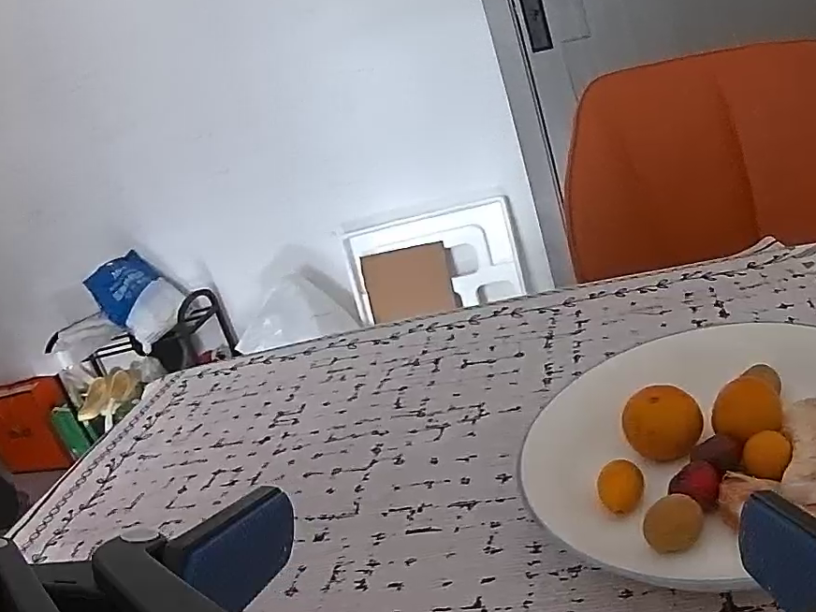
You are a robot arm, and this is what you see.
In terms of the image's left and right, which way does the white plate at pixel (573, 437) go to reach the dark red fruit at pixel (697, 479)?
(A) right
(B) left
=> (A)
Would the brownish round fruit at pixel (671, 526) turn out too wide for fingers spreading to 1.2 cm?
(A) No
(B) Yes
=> (B)
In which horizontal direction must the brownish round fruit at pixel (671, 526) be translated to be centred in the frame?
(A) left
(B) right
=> (A)
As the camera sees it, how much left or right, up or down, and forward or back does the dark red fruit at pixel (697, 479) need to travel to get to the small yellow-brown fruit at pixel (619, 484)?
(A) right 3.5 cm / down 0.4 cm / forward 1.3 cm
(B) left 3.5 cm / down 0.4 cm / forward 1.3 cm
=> (B)
